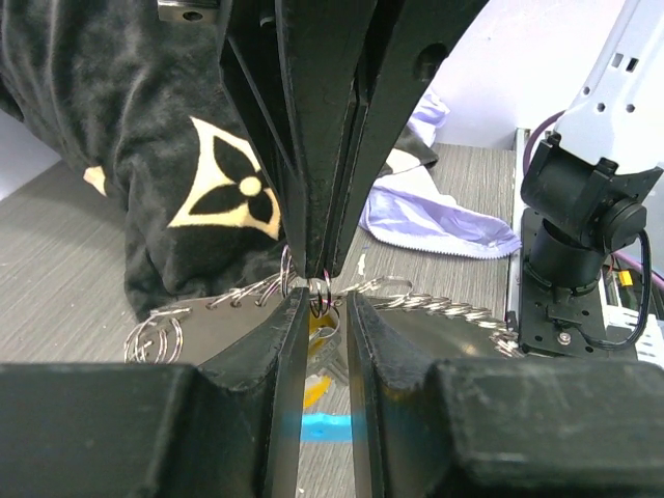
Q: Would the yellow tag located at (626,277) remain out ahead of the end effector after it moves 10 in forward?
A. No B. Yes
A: A. No
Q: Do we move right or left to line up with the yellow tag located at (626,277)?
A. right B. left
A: A. right
